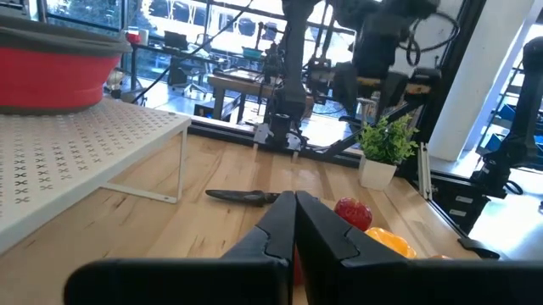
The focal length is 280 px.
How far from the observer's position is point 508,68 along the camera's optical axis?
351.0cm

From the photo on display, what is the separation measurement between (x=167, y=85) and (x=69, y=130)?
3793 mm

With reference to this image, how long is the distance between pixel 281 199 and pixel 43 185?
0.17 m

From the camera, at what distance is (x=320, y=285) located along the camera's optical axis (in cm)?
7.2

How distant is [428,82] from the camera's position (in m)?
0.39

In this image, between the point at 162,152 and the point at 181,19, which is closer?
the point at 162,152

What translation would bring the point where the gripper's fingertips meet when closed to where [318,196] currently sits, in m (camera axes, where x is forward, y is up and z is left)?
(0.432, -0.061, -0.079)

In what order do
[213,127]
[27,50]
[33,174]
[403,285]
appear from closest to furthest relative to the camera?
1. [403,285]
2. [33,174]
3. [27,50]
4. [213,127]

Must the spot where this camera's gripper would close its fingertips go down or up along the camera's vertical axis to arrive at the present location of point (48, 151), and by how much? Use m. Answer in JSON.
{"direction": "up", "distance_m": 0.022}

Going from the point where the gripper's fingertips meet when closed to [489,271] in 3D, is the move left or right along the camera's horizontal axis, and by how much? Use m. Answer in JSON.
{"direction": "right", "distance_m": 0.017}

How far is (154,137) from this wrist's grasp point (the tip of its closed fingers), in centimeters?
22.7

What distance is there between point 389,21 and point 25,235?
41.9 cm

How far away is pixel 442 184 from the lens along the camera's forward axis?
2.407 ft

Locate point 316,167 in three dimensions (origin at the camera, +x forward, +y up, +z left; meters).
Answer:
(0.686, -0.030, -0.106)

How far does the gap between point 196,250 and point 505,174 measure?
2.656 ft

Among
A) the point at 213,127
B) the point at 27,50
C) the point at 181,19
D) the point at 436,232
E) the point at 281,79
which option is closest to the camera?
the point at 27,50

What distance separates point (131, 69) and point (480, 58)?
14.955ft

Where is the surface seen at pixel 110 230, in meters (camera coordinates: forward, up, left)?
(0.336, -0.093, 0.200)

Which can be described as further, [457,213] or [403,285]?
[457,213]

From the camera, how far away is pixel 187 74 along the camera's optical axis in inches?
145.46

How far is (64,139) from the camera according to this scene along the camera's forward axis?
0.794ft

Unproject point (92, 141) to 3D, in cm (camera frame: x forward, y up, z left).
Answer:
(25.1, 1.3, 16.6)

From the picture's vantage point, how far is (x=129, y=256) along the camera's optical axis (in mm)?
306

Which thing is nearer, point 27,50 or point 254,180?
point 27,50

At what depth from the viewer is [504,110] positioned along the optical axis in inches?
143.56

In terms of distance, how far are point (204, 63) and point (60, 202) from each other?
3792mm

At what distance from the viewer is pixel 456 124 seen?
3690mm
